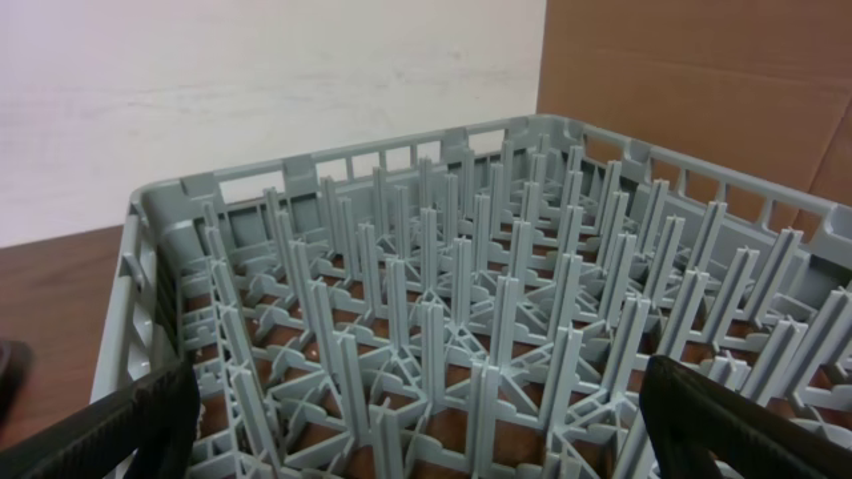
sideways move to the grey rack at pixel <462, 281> (meters; count right as positive): 0.029
depth at the grey rack (meters): 0.324
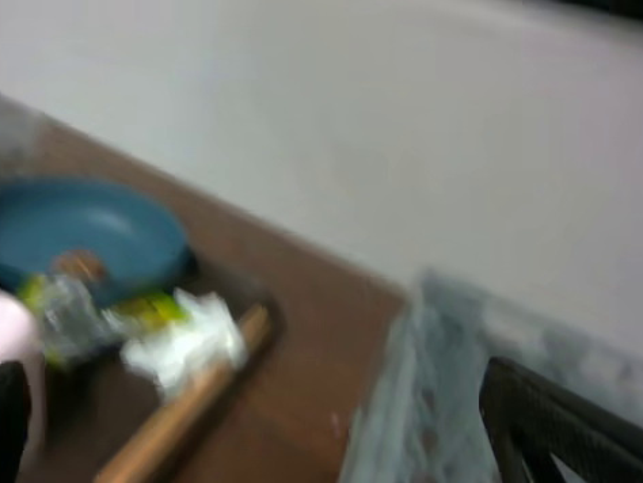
sideways move to the bowl at pixel <31, 219> (meters; use signs: + is right): -0.238
depth at the bowl at pixel <31, 219> (meters): 0.456
